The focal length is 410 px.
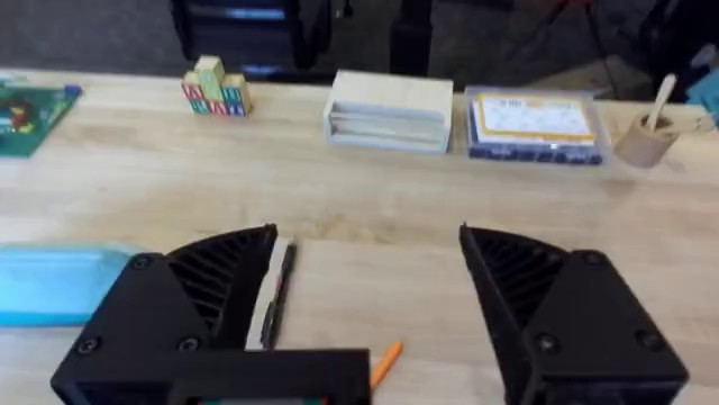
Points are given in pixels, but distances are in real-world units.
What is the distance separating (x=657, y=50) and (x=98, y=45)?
3.10m

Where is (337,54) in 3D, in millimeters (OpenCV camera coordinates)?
(-148, -777, 2256)

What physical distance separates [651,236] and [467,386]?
1.018ft

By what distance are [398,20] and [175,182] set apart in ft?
3.84

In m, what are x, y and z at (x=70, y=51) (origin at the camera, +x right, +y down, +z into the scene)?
(-1.712, -0.844, 2.390)

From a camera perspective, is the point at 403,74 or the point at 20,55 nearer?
the point at 403,74

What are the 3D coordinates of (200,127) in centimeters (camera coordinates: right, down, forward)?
(-26.0, -10.9, 65.1)

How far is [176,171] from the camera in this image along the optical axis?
592 millimetres

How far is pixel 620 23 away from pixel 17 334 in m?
2.99

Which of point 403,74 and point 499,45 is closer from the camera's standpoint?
point 403,74

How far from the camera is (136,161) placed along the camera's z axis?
0.61 m

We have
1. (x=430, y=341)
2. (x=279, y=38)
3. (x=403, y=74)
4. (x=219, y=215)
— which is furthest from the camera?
(x=403, y=74)

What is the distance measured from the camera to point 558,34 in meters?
2.38

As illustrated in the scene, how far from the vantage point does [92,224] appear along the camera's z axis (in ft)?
1.76

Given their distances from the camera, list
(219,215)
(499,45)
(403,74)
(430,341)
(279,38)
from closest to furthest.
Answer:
(430,341)
(219,215)
(279,38)
(403,74)
(499,45)

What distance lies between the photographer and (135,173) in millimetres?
591

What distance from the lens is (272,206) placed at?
21.75 inches

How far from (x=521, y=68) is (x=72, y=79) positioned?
2.04 metres

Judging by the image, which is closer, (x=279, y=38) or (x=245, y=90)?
(x=245, y=90)

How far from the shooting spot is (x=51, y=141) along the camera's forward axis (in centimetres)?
63.5

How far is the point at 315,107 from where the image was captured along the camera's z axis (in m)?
0.68

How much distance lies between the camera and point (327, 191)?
1.861ft

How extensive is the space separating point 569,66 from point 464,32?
0.62 m
